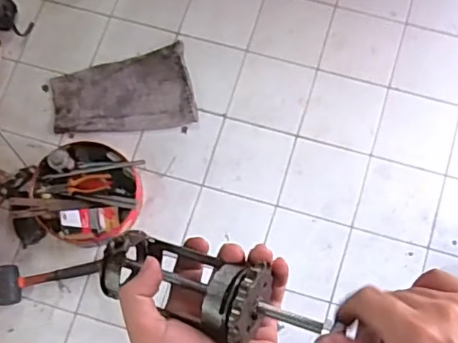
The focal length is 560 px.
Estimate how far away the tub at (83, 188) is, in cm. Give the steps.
Edges: (35, 190), (143, 190)
Physical size ≈ 26.5 cm
Size in pixels = 143 - 35 = 108 px
Distance from the camera = focal length * physical size / size in pixels = 560 * 26.5 / 108 = 137.4 cm
